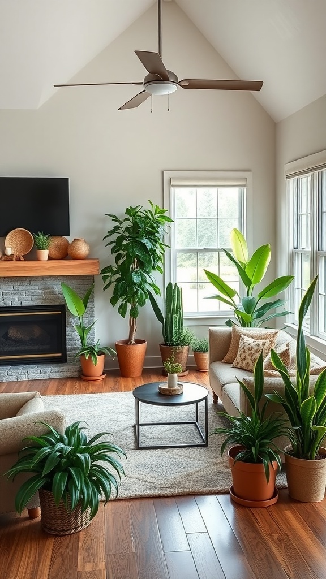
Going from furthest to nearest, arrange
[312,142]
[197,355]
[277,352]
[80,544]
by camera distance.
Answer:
[197,355] > [312,142] > [277,352] > [80,544]

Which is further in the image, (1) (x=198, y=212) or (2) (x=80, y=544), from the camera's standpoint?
(1) (x=198, y=212)

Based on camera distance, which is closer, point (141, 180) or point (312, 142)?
point (312, 142)

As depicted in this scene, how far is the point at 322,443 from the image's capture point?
11.0 ft

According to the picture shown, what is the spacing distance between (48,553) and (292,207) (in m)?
4.43

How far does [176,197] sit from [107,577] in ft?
15.1

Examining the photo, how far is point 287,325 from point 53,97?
3.61 meters

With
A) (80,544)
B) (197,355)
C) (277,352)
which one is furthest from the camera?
(197,355)

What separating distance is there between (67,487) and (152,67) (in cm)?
247

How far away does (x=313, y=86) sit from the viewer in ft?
16.0

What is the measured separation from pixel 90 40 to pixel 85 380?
3543 millimetres

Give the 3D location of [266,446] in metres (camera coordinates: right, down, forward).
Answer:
(0.60, 0.91, 3.13)

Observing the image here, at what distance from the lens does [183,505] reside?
3.17 m

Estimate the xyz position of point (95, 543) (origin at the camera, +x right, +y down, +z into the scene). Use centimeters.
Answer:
(-34, 130, 277)

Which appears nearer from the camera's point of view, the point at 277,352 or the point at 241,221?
the point at 277,352

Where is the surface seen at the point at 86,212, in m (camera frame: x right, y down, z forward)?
(-0.87, -0.88, 6.14)

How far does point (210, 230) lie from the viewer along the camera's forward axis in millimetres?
6457

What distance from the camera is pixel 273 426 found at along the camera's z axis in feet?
10.4

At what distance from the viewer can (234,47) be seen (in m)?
5.66

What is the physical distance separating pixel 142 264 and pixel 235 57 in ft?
8.06

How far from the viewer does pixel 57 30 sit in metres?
4.80

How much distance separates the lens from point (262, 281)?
6.47 meters

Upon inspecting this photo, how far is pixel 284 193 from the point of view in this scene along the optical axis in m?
6.14
